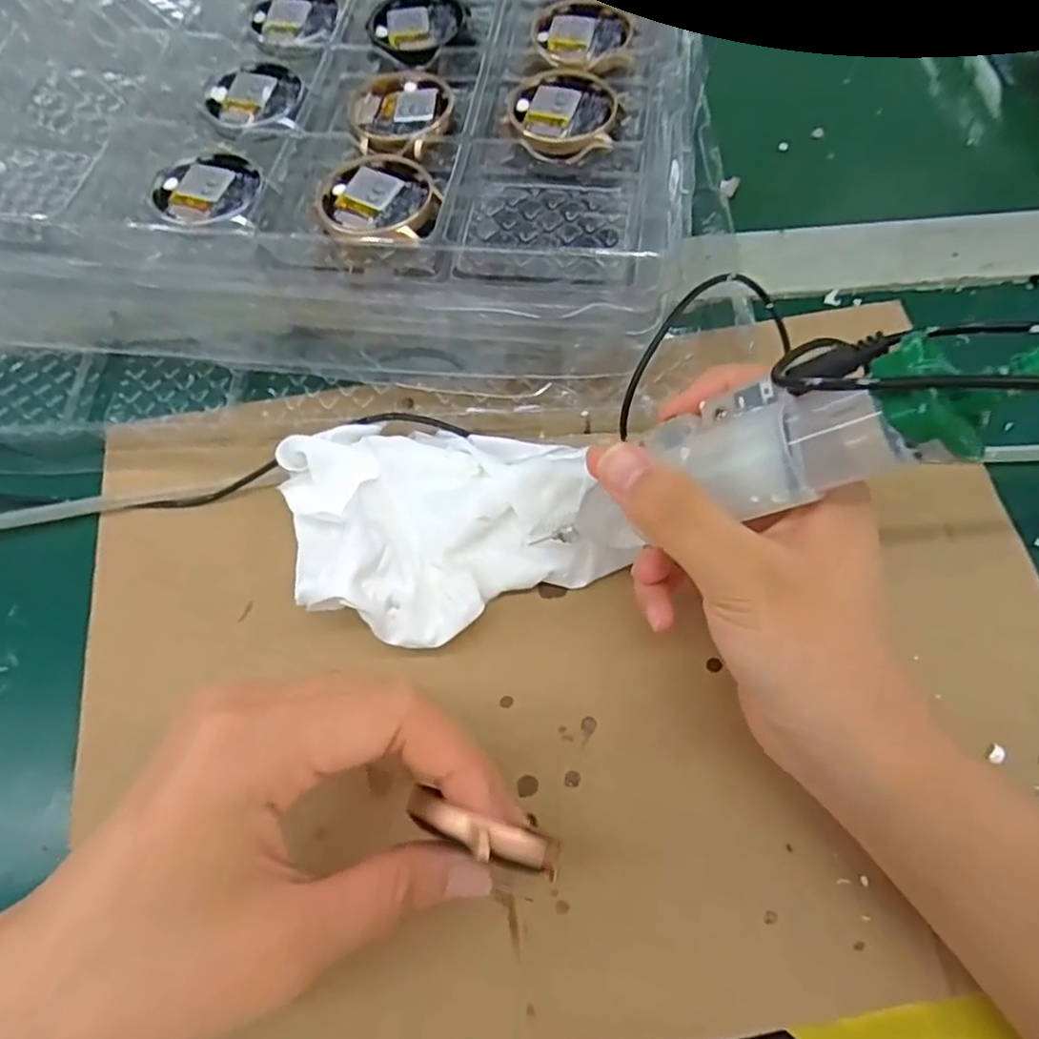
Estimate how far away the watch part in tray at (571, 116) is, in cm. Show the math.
Endpoints: (506, 115), (621, 115)
Physical size ≈ 4.8 cm
Size in pixels = 621 − 506 = 115 px
Focal length ≈ 670 px
Distance = focal length × physical size / size in pixels = 670 × 4.8 / 115 = 28.0 cm
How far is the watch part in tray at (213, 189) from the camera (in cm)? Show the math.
Endpoints: (152, 203), (260, 177)
Physical size ≈ 4.4 cm
Size in pixels = √((260 − 152)² + (203 − 177)²) = 111 px
Distance = focal length × physical size / size in pixels = 670 × 4.4 / 111 = 26.6 cm
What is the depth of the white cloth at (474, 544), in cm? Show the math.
Endpoints: (297, 544), (632, 544)
Physical size ≈ 12.5 cm
Size in pixels = 632 − 297 = 335 px
Distance = focal length × physical size / size in pixels = 670 × 12.5 / 335 = 25.0 cm
